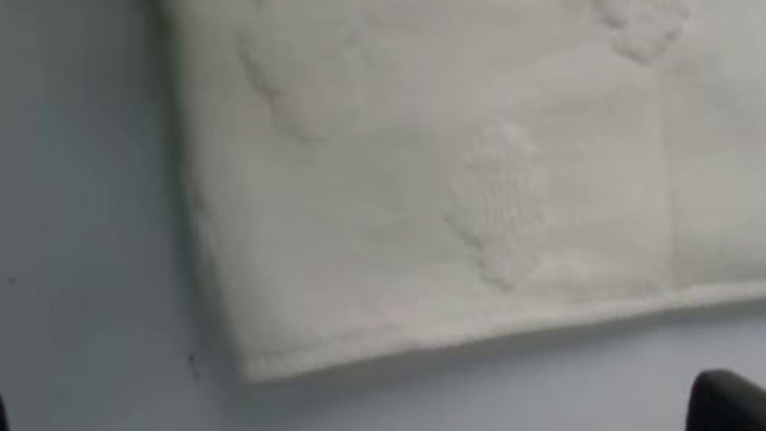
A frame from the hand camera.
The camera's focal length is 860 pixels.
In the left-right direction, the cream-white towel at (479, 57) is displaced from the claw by four centimetres to the right.
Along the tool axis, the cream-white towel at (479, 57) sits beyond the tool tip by twelve centimetres.
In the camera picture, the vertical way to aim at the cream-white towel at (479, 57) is up.
